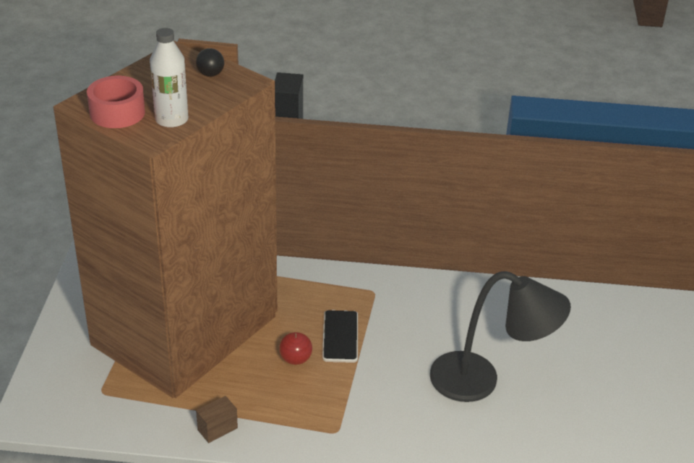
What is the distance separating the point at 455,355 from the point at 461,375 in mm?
57

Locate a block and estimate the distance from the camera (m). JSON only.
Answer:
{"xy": [217, 419], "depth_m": 2.212}

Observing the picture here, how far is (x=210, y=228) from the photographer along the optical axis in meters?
2.18

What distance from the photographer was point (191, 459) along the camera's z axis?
2207mm

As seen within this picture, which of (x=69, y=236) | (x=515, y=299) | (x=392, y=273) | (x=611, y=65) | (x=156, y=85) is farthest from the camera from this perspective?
(x=611, y=65)

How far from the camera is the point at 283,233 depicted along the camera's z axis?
2.99 metres

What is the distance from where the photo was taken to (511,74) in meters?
4.71

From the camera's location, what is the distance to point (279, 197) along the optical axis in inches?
114.83

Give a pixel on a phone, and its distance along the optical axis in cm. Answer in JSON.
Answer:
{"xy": [340, 336], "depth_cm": 246.6}

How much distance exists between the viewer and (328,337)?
246.3cm

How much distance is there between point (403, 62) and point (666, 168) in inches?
84.76

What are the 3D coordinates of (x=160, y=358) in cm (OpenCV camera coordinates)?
(-37.0, 25.1, 227.6)

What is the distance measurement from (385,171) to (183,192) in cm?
87.0

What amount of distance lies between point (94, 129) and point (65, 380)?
0.61 m

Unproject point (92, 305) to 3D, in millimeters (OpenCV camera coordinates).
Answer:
(-520, 151, 2343)

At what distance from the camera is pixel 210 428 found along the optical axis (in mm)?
2214

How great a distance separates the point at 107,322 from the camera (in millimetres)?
2338

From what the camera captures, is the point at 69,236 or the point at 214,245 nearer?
the point at 214,245

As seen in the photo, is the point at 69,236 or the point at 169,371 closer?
the point at 169,371
